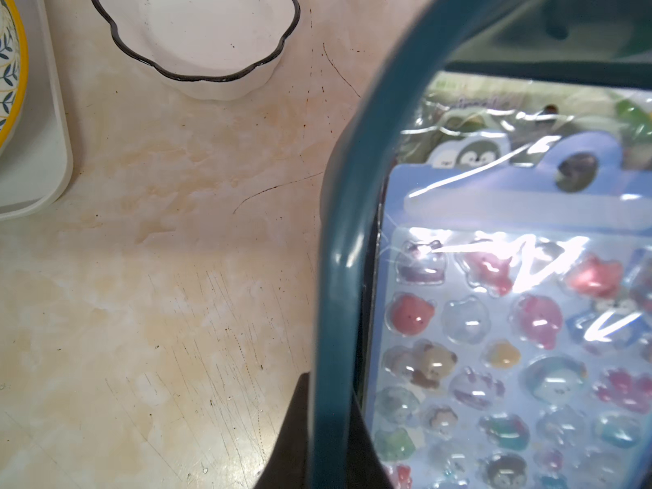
- measured depth of the surface at 148,189: 20.2 cm
- measured depth of the surface at 312,90: 23.7 cm
- measured depth of the surface at 266,87: 23.0 cm
- measured depth of the surface at 219,388: 19.8 cm
- measured depth of the surface at 502,318: 10.0 cm
- measured depth of the surface at 78,405: 18.0 cm
- depth of the surface at 224,344: 20.2 cm
- range the surface at 224,344 to the surface at 502,318: 17.8 cm
